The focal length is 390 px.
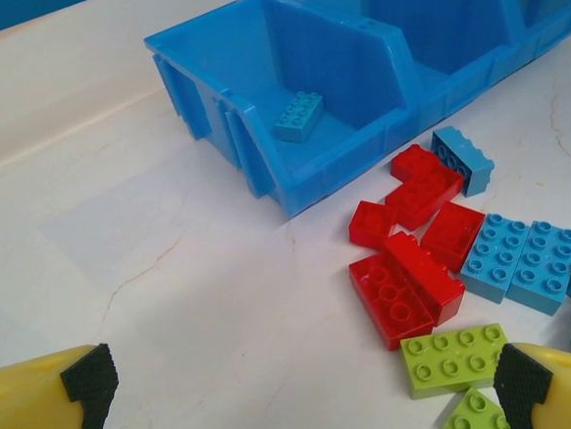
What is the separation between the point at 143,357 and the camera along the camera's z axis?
0.283 m

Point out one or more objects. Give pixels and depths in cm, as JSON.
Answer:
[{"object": "counter", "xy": [178, 280], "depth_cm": 32.6}]

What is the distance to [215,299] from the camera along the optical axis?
1.005 feet

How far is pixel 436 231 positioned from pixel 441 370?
0.105 metres

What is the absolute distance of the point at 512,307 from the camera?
0.261 m

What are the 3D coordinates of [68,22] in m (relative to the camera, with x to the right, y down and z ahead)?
(-0.269, -0.238, 0.484)

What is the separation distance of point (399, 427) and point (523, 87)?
394mm

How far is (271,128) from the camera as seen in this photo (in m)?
0.446

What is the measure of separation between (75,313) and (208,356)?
0.128 m

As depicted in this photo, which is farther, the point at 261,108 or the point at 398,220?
the point at 261,108

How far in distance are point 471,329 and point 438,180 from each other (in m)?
0.135

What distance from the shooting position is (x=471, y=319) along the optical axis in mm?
260

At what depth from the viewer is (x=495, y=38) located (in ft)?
1.298

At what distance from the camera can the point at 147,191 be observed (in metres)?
0.411

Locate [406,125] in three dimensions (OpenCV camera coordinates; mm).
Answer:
(110, -81, 349)

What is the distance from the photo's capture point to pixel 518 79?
1.445 feet

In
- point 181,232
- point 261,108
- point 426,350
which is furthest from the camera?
point 261,108

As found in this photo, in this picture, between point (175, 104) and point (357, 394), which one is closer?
point (357, 394)
